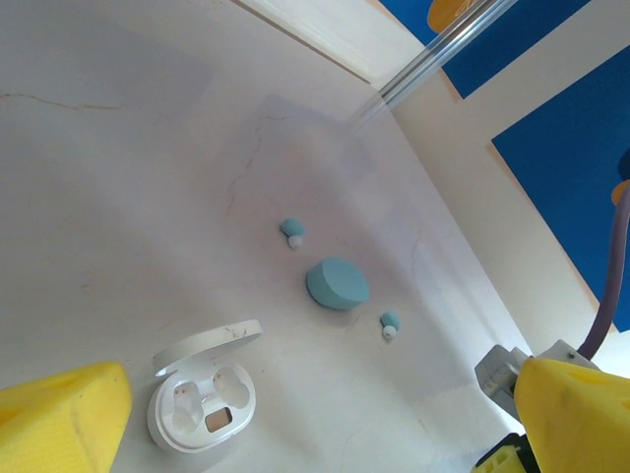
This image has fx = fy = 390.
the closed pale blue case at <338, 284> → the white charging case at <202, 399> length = 6.0 in
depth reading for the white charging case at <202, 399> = 7.7 in
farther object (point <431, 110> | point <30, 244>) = point <431, 110>
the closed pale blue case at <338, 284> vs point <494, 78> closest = the closed pale blue case at <338, 284>
